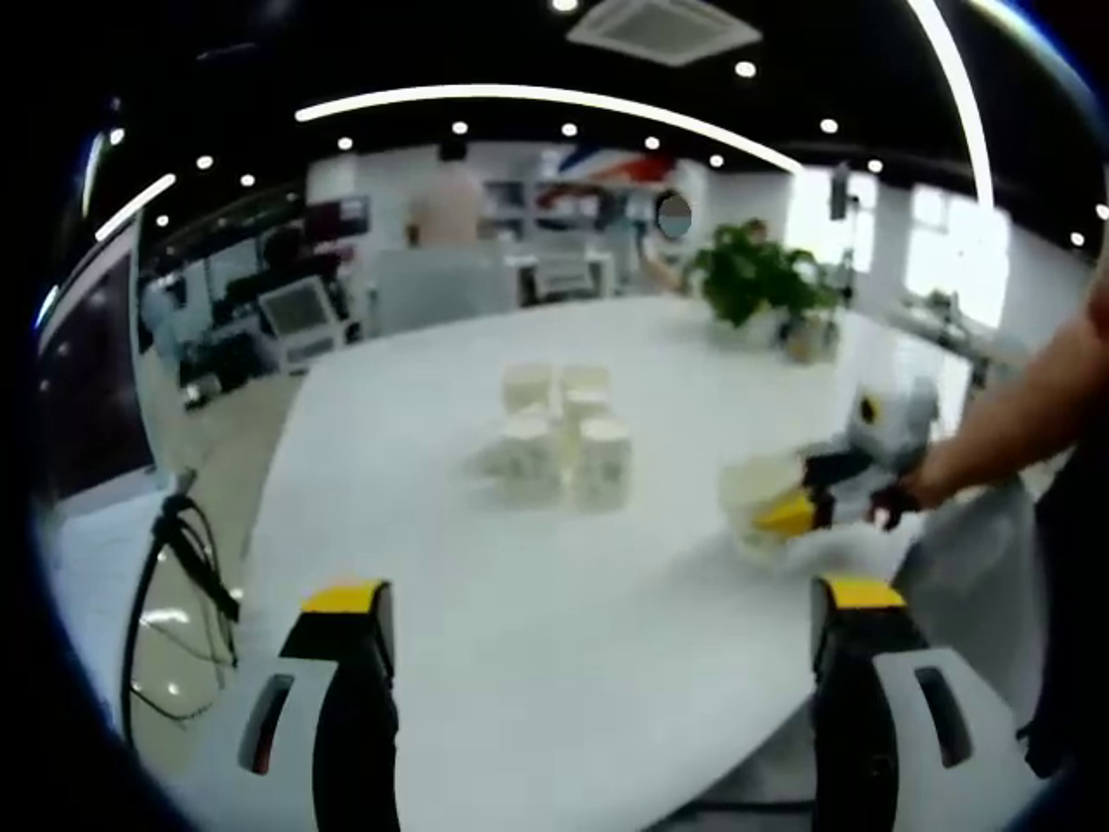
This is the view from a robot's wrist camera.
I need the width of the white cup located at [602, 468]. about 5.3cm
